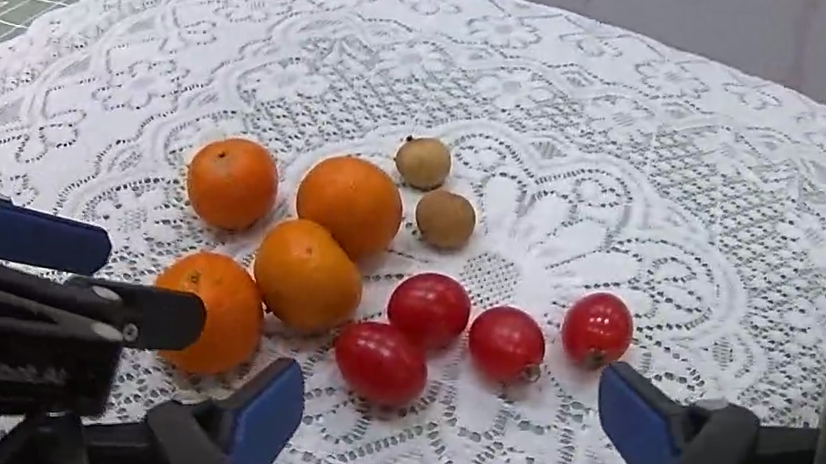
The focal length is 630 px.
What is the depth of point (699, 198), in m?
0.35
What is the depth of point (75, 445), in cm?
7.4
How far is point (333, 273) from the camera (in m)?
0.23
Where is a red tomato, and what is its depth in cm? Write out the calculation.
Pixel: (432, 307)
Edges: (400, 284), (462, 332)
Apparent span = √((462 - 400)² + (332 - 284)²) = 78 px
Actual span ≈ 3.1 cm
Depth = focal length · actual span / apparent span = 630 · 3.1 / 78 = 25.0 cm
